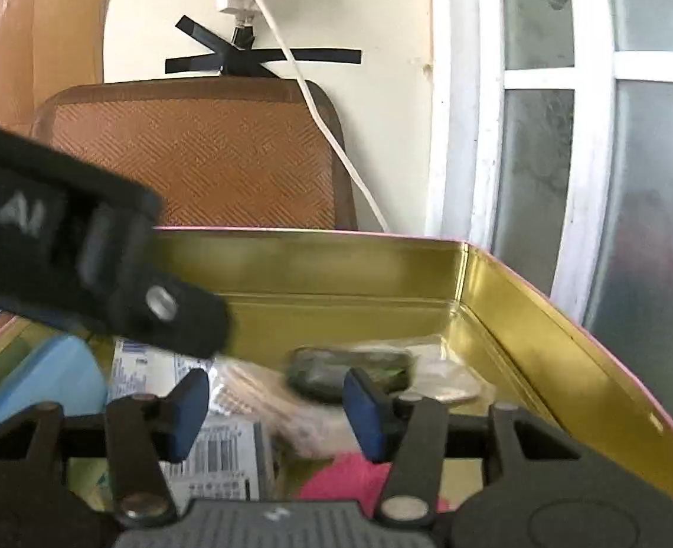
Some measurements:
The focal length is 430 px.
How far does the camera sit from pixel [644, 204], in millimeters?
about 278 mm

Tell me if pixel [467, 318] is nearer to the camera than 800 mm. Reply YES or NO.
YES

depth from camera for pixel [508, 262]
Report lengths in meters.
about 0.516 m

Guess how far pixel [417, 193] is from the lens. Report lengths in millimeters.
about 584 mm

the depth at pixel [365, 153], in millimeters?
about 549 mm

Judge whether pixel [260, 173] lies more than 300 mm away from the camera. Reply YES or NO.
YES

